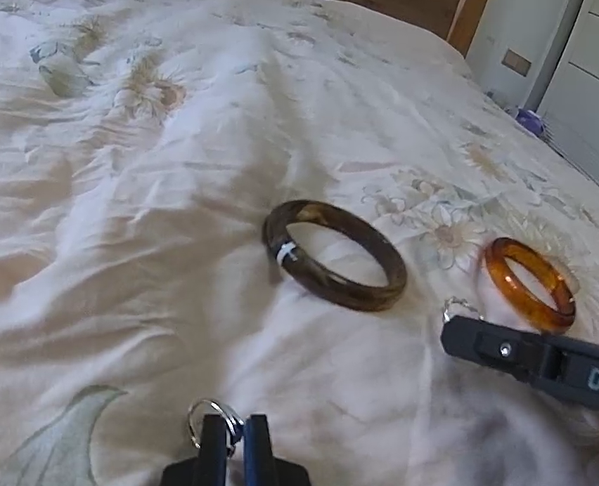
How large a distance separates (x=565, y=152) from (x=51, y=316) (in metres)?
2.071

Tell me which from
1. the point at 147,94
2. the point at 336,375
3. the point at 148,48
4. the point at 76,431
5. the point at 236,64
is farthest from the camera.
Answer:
the point at 148,48

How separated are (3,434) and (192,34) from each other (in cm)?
60.2

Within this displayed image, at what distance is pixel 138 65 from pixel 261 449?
0.376 meters

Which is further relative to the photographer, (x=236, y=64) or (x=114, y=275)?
(x=236, y=64)

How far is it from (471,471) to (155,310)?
134mm

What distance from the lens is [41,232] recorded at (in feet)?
0.496

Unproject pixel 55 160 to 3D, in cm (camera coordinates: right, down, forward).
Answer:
(-12.6, -4.8, 20.0)

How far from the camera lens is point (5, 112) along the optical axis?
22.2 cm

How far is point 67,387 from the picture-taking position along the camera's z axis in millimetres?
105

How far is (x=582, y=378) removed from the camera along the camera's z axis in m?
0.107

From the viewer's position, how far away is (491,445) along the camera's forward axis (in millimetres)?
155

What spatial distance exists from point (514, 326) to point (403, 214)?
10.0 centimetres

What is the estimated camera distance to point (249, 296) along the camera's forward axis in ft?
0.565

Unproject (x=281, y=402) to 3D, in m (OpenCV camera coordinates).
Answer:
(-0.005, 0.054, 0.141)

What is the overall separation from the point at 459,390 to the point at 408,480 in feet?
0.186

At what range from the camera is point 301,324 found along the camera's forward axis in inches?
6.71

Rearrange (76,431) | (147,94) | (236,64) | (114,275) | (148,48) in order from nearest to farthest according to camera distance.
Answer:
(76,431) → (114,275) → (147,94) → (236,64) → (148,48)

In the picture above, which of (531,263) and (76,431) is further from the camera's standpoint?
(531,263)

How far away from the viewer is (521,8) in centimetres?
159.8

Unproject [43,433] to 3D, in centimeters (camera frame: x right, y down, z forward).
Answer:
(-6.7, 4.9, 9.1)

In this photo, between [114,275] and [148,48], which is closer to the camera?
[114,275]

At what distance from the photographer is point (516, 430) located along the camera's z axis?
0.167 m
